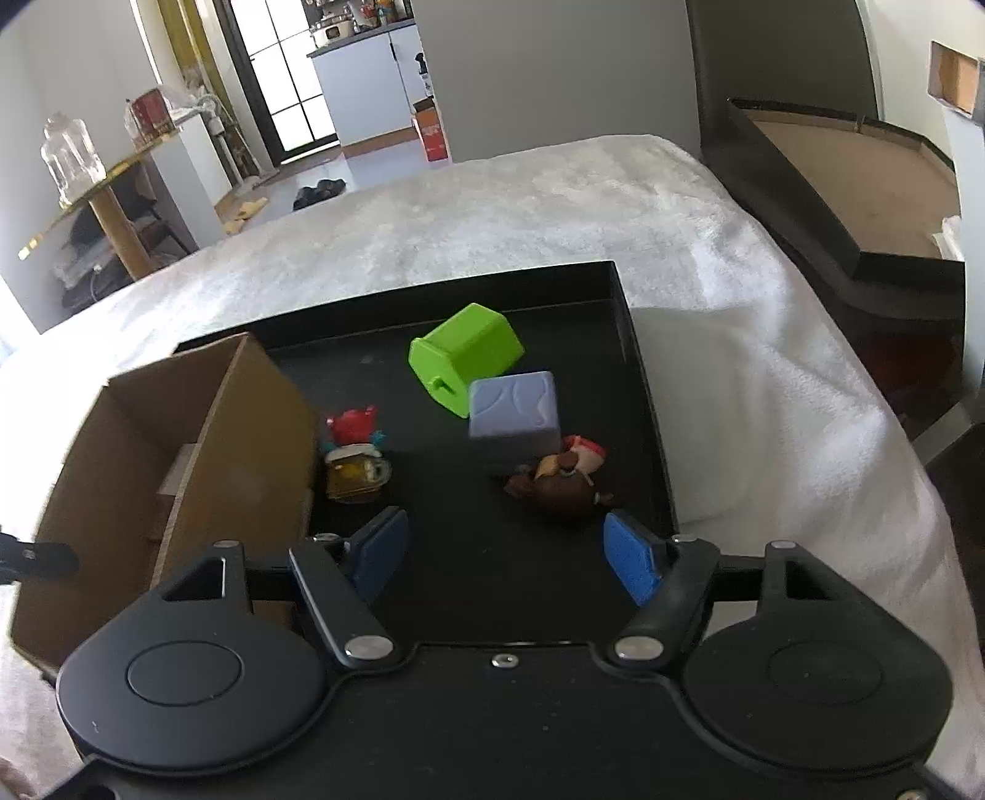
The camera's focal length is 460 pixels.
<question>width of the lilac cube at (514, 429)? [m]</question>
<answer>~0.042 m</answer>
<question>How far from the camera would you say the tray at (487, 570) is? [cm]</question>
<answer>~20.6 cm</answer>
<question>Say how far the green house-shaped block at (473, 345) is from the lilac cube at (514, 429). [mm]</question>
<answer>~58 mm</answer>
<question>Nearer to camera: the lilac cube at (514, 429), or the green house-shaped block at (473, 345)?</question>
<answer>the lilac cube</answer>
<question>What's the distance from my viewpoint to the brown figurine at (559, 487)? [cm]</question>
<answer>~20.2 cm</answer>
